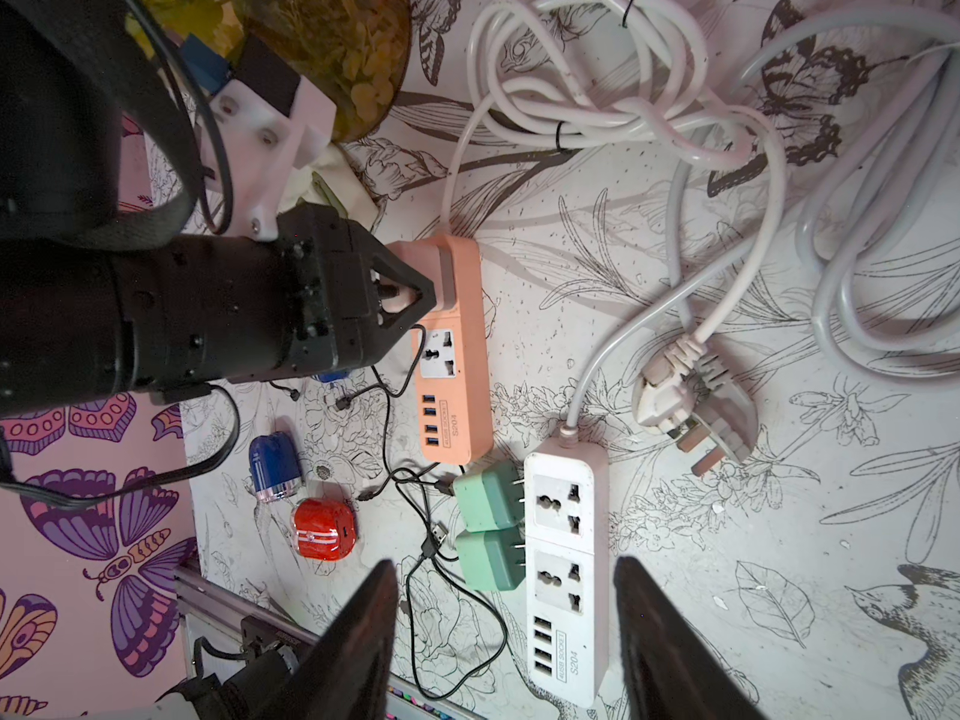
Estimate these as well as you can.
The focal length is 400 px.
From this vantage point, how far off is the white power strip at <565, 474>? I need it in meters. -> 0.258 meters
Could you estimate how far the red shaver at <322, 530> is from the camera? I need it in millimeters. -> 399 millimeters
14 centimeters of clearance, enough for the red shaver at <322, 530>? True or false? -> true
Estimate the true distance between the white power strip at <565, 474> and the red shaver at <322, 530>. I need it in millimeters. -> 275 millimeters
